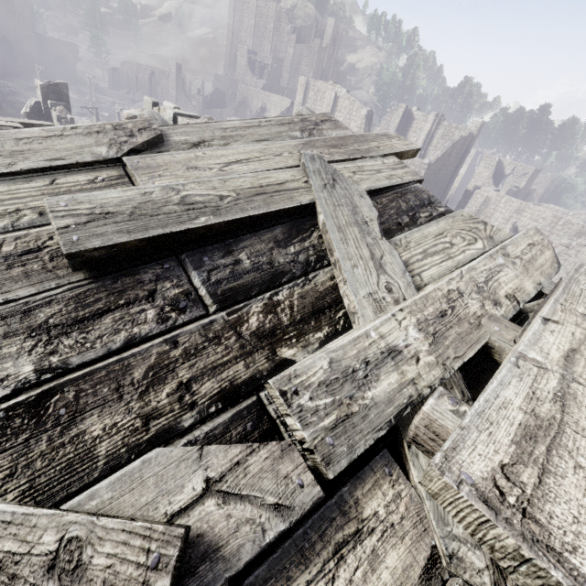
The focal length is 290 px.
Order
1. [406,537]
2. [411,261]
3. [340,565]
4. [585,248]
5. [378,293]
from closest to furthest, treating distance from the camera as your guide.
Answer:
1. [340,565]
2. [406,537]
3. [378,293]
4. [411,261]
5. [585,248]

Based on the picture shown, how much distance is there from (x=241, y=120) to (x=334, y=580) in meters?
4.15

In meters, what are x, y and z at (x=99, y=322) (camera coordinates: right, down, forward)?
(-1.14, 0.18, 1.73)

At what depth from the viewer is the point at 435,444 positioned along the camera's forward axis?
1482mm

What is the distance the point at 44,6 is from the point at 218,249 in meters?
104

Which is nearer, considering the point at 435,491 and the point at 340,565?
the point at 435,491

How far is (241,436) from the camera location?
1531 mm

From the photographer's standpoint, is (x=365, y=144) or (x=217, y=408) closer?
(x=217, y=408)

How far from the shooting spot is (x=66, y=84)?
1636 centimetres

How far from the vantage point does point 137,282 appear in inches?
76.5

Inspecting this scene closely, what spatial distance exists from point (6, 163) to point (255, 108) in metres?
49.2

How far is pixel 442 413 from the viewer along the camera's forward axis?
4.92 ft

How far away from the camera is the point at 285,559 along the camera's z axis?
125 centimetres

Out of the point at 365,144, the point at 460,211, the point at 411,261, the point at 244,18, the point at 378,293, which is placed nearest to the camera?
the point at 378,293

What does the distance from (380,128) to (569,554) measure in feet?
160

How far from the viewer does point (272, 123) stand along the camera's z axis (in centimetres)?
372

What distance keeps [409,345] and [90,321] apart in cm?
196

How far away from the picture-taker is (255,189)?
261cm

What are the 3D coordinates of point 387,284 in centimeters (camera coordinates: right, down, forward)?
(73, -7, 226)

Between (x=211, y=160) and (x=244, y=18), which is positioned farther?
(x=244, y=18)

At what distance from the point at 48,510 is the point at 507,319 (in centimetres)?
296

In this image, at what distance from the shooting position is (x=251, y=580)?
3.89ft

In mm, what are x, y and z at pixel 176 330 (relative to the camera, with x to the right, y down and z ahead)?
(-718, 228, 1803)
